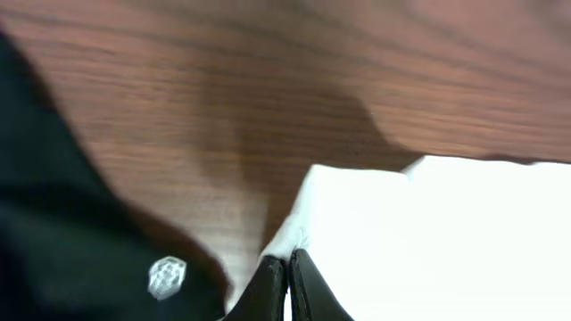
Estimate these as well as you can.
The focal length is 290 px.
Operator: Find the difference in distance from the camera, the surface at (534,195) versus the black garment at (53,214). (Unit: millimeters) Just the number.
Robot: 55
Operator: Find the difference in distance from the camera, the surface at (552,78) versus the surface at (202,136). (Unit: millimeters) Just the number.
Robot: 26
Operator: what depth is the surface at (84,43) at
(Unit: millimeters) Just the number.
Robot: 153
